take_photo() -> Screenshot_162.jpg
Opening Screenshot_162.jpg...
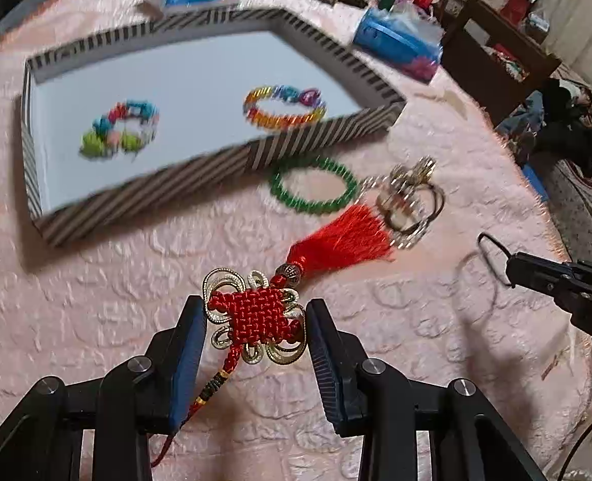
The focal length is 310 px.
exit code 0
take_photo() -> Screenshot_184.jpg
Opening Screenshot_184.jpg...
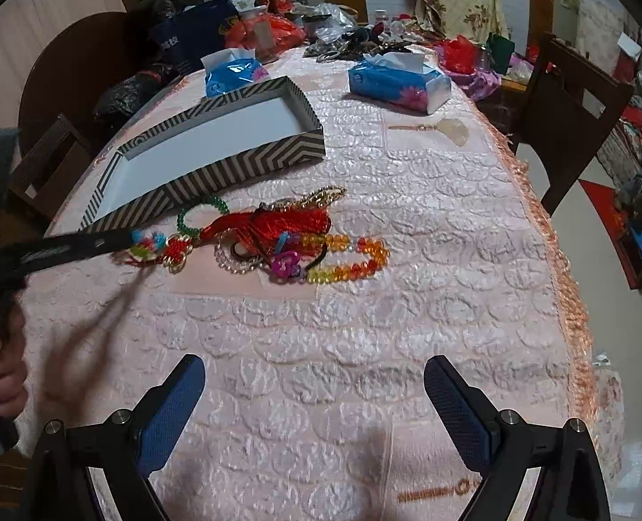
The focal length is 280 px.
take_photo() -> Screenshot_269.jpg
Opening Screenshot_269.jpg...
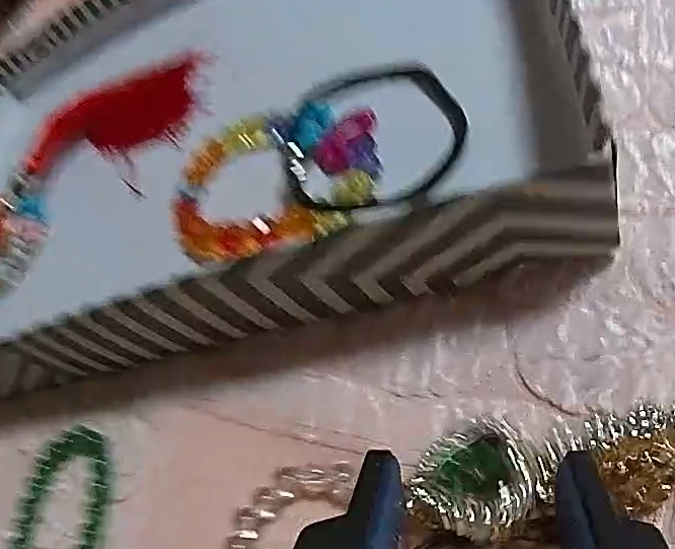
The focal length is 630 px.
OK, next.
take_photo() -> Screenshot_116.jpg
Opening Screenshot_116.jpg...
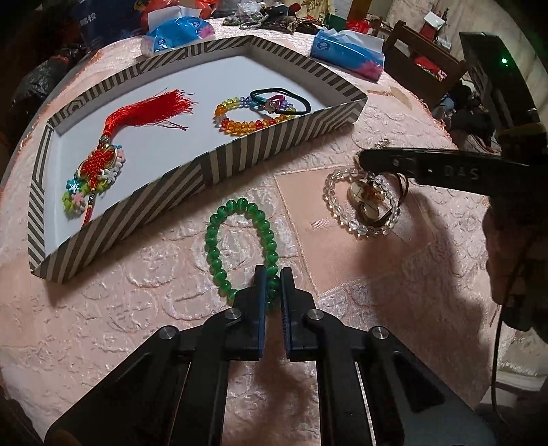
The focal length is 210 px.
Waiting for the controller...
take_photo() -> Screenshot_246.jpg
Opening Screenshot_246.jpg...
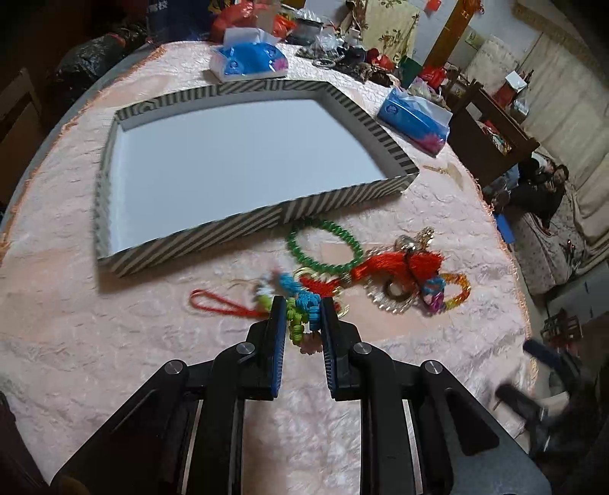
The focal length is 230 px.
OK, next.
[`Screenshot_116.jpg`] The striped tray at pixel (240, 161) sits 143 mm from the camera.
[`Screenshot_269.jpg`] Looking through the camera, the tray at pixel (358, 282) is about 150 mm away.
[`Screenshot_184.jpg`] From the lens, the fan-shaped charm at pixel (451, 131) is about 298 mm away.
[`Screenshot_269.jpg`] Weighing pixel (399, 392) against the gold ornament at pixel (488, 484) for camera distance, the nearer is the gold ornament at pixel (488, 484).
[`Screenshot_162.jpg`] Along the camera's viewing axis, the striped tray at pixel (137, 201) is 176 mm out.
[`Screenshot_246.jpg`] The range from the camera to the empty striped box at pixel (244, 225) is 176 mm.
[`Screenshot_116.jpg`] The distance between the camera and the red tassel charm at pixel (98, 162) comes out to 129 mm.
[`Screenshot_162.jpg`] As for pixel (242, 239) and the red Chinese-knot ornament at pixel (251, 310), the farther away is pixel (242, 239).
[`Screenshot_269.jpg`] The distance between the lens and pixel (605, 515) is 89 mm.
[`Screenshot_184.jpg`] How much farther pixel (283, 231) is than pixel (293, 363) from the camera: 50 mm.
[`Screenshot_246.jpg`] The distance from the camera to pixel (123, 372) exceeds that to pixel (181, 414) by 70 mm.
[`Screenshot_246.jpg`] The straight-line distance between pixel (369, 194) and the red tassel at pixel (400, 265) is 80 mm.
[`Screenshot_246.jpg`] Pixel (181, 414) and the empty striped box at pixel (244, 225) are 143 mm apart.
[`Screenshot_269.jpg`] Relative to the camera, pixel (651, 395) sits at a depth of 121 mm.
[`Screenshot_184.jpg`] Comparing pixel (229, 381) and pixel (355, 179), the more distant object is pixel (355, 179).
